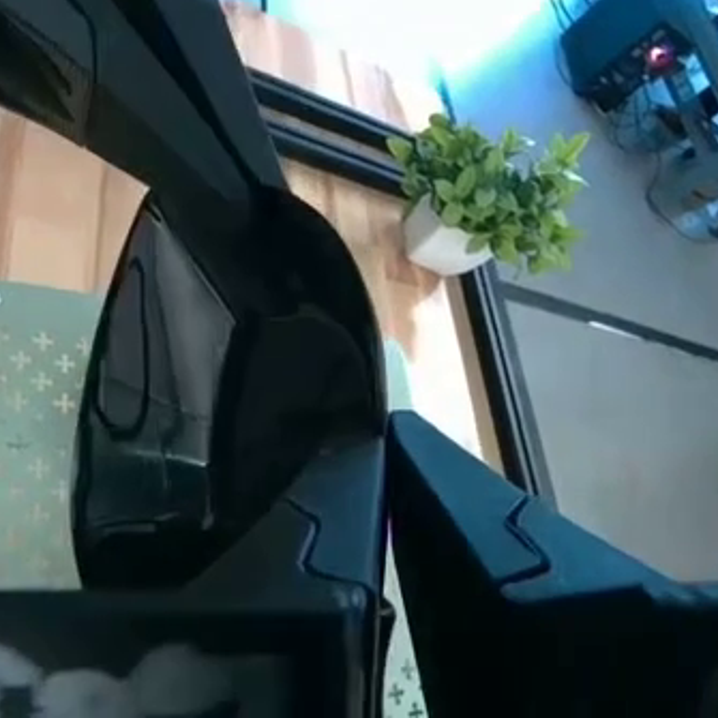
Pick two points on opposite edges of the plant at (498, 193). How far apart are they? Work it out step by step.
True size ≈ 13.8 cm
Edge pixels: (402, 181), (566, 203)
Size in pixels = √((566 - 402)² + (203 - 181)²) = 165 px
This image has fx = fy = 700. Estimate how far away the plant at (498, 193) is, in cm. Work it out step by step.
Depth = focal length × true size / size in pixels = 700 × 13.8 / 165 = 58.5 cm
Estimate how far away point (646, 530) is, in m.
2.121
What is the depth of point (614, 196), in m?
3.109
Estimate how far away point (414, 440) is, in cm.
9.3
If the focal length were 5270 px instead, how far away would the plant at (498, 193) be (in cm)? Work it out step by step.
Depth = focal length × true size / size in pixels = 5270 × 13.8 / 165 = 440.8 cm
